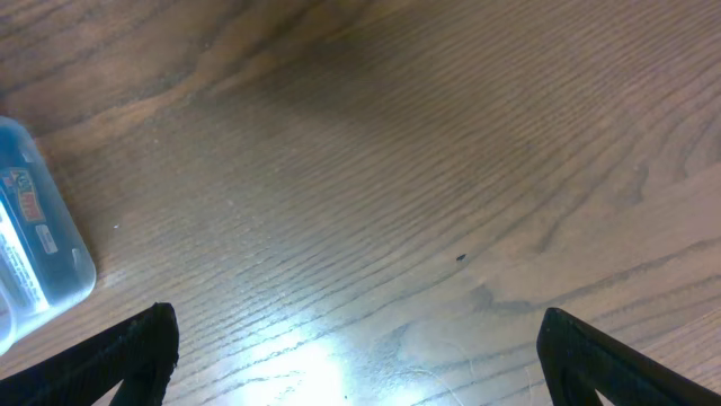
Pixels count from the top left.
tool tip to the container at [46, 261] along axis:
0.084 metres
the container L/R of the gripper:
Left
